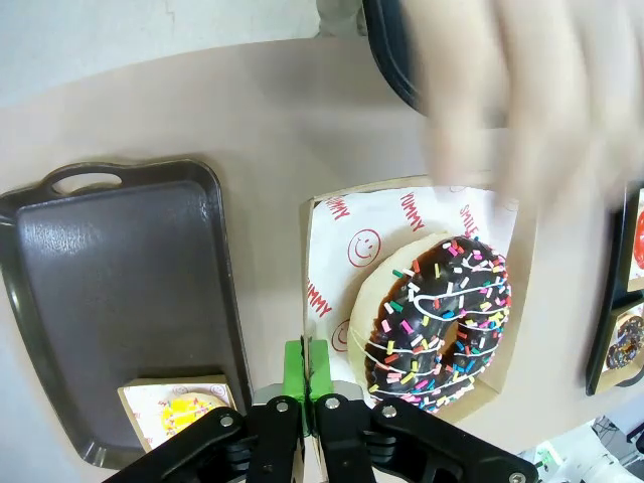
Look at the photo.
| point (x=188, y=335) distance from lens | 14.2in. |
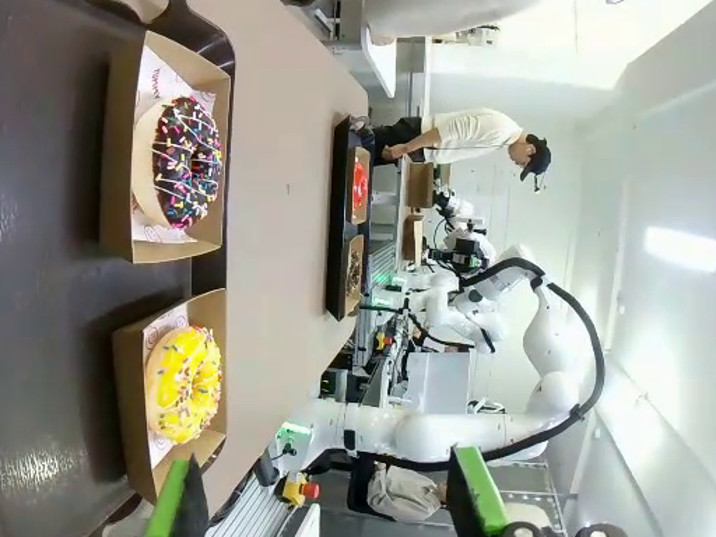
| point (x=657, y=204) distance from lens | 112.6in. |
